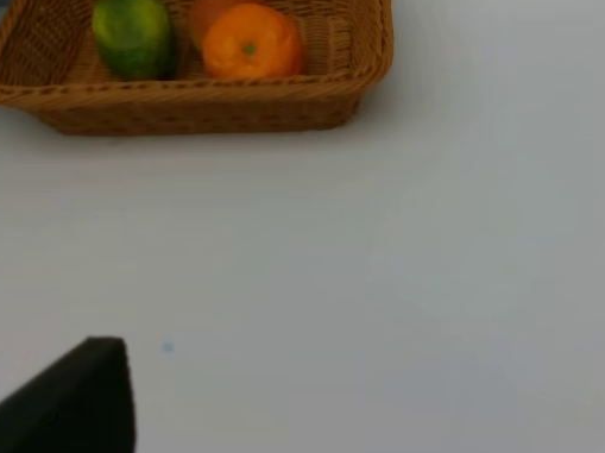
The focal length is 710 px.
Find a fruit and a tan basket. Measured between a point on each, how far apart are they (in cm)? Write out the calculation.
Fruit: at (133, 31), depth: about 53.8 cm
Tan basket: at (44, 69), depth: about 57.2 cm
Offset in the image plane: about 8.4 cm
Depth offset = 57.2 - 53.8 = 3.4 cm
Distance = sqrt(offset in the image plane^2 + depth offset^2) = sqrt(8.4^2 + 3.4^2) = 9.1 cm
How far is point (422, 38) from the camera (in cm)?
63.5
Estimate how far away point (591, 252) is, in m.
0.46
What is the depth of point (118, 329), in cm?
43.8
